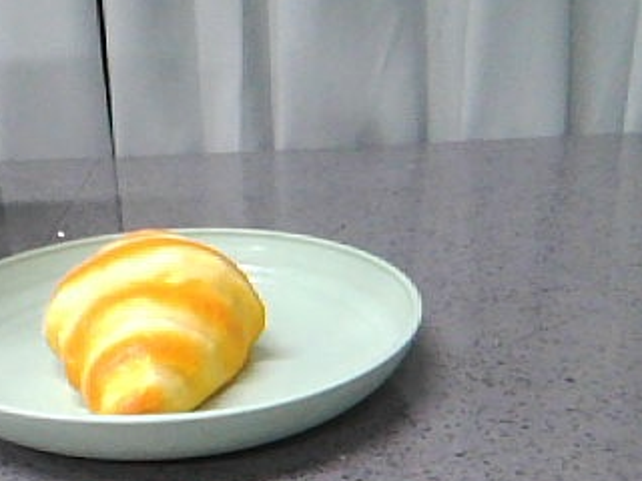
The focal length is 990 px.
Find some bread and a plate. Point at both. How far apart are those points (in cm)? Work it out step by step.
Bread: at (155, 323), depth ≈ 33.9 cm
Plate: at (342, 307), depth ≈ 42.0 cm
Gap across the image ≈ 7.6 cm
Depth gap = 42.0 - 33.9 = 8.1 cm
Distance = √(gap across the image² + depth gap²) = √(7.6² + 8.1²) = 11.1 cm
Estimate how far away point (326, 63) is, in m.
0.72
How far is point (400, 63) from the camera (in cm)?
72.0
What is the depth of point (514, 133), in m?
0.73
